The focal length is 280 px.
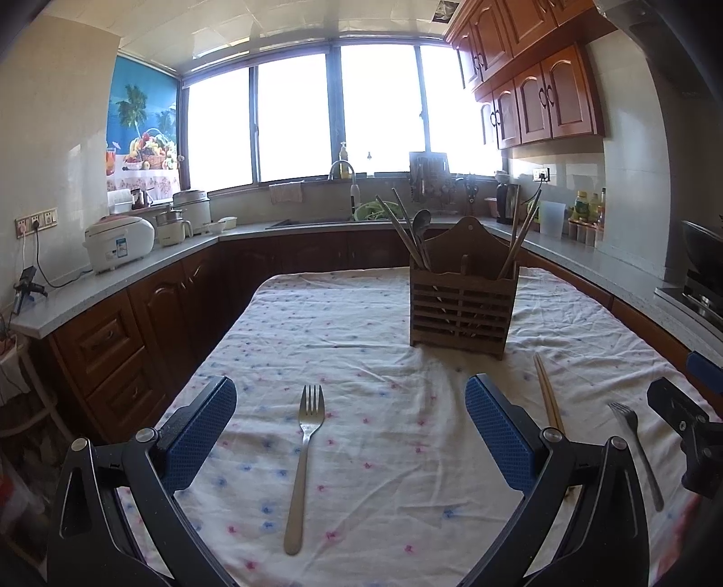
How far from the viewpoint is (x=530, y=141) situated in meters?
1.048

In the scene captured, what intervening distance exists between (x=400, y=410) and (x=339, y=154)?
1.953m

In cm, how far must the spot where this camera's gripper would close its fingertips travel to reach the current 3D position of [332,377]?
21.8

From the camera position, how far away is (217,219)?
1.910 m

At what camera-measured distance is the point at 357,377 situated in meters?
0.336

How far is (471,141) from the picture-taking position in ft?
5.668

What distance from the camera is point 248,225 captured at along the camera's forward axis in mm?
1705

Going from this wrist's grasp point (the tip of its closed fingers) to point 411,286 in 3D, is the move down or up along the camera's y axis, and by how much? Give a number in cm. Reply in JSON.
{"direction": "up", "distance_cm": 4.8}

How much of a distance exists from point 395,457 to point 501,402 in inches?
6.93

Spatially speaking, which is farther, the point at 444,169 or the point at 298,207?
the point at 298,207

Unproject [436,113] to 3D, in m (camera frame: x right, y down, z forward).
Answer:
(0.671, -1.392, 1.709)

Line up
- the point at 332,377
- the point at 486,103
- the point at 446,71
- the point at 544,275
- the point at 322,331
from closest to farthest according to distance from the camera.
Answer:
the point at 332,377 → the point at 322,331 → the point at 544,275 → the point at 486,103 → the point at 446,71

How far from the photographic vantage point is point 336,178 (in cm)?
176.9

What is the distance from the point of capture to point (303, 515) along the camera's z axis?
6.56 inches

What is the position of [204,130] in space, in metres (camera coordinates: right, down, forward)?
(-1.210, -1.403, 1.821)

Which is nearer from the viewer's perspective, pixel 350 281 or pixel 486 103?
pixel 350 281

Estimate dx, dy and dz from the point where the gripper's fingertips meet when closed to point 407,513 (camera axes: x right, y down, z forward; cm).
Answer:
(4.7, 13.3, 3.3)

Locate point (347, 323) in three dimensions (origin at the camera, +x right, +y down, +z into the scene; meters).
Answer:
(0.000, 0.047, 0.474)

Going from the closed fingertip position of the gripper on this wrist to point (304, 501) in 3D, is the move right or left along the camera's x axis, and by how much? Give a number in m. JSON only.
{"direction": "left", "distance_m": 0.035}

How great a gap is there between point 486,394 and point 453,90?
2.354 meters

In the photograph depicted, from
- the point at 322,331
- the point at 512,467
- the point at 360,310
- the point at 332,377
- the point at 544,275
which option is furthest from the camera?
the point at 544,275

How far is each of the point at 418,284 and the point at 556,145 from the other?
4.417 ft

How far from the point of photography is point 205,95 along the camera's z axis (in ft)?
5.565

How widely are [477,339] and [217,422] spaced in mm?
349

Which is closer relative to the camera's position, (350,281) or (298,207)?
(350,281)

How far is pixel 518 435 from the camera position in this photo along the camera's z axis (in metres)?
0.064

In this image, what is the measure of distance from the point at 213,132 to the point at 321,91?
94.0 centimetres
